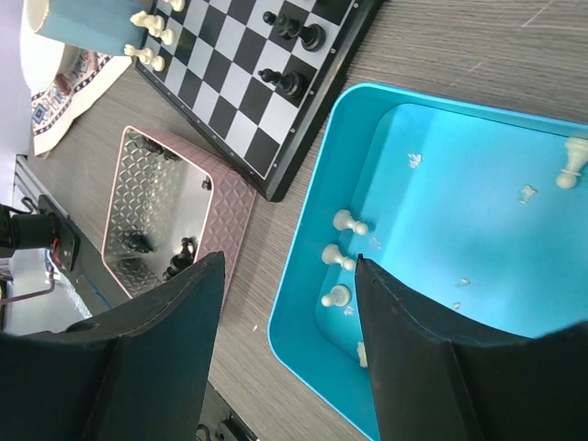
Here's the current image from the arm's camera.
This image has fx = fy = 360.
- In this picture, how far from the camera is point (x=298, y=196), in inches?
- 11.8 in
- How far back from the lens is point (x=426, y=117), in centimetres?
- 22.8 cm
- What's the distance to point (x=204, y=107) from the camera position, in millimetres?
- 350 mm
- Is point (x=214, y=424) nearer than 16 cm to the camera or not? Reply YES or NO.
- NO
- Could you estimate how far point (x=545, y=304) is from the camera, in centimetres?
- 19.1 cm
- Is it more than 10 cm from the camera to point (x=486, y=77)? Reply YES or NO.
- YES
